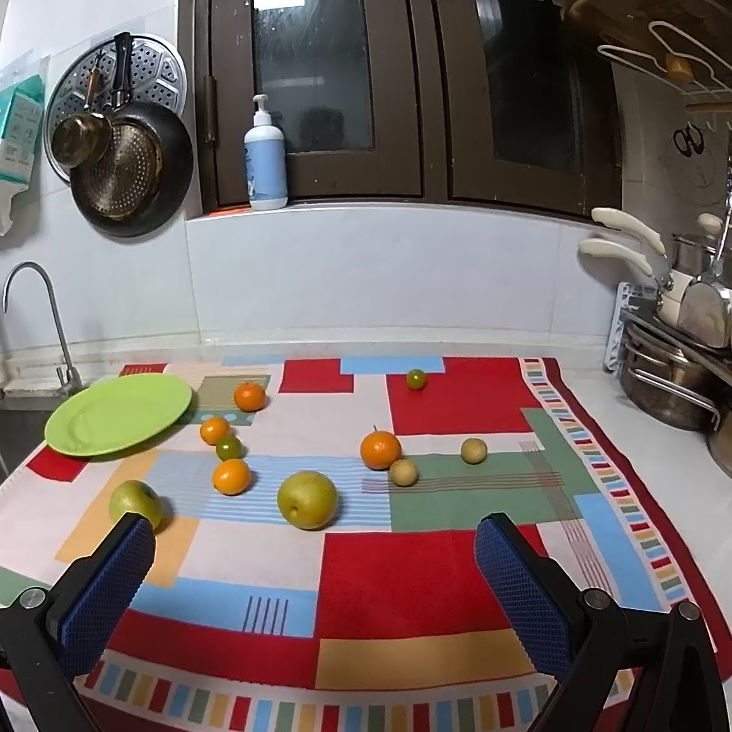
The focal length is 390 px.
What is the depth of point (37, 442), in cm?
49.2
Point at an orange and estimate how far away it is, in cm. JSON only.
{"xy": [381, 447], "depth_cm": 36.5}
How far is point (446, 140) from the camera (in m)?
0.497
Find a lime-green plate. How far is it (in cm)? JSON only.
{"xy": [118, 413], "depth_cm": 49.9}
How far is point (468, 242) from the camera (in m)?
0.512
